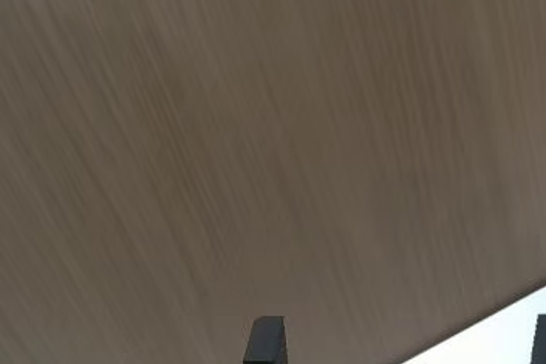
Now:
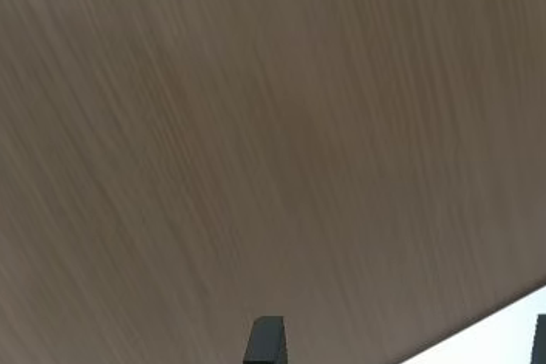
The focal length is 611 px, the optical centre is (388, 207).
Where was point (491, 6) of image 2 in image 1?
[491, 8]
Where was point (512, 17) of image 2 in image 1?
[512, 18]
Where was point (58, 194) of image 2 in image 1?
[58, 195]
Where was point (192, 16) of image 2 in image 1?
[192, 17]
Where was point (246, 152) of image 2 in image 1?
[246, 153]
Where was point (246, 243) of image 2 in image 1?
[246, 244]
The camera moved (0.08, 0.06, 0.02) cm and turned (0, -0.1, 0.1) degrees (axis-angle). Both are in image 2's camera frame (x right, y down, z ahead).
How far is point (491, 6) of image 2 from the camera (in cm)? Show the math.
Same point in image 1: (491, 8)
Lens distortion: small
With the camera's turn undone = (491, 8) rotated by (0, 0.1, -0.1) degrees = (492, 8)
Parallax in y = 8 − 6 = 2 px, too small to triangulate
Estimated depth ≈ 42.7 cm
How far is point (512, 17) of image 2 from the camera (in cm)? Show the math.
Same point in image 1: (512, 18)
Lens distortion: small
With the camera's turn undone = (512, 18) rotated by (0, 0.1, -0.1) degrees = (513, 18)
Parallax in x = 513 − 512 = 1 px, too small to triangulate
Estimated depth ≈ 43.7 cm
